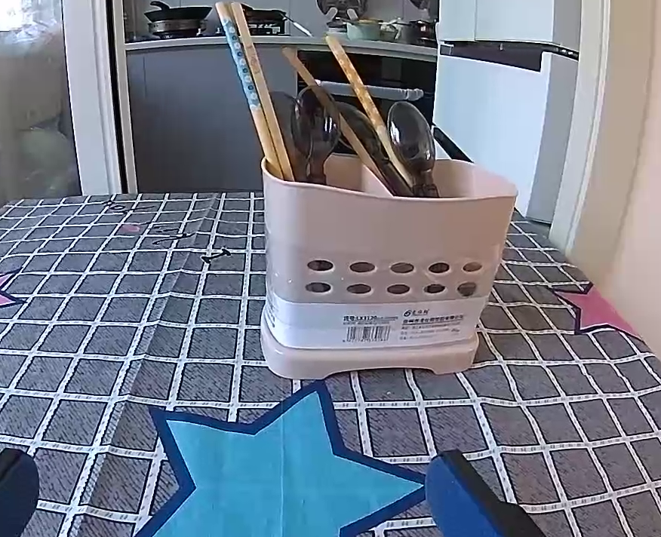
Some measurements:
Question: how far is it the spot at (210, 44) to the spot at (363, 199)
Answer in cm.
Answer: 187.4 centimeters

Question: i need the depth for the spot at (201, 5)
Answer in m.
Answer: 2.126 meters

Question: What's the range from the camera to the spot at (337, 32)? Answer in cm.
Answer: 200.6 centimeters

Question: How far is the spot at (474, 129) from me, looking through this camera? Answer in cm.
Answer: 101.8 centimeters

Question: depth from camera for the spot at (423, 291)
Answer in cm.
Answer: 28.4 centimeters

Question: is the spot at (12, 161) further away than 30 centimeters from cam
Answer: yep

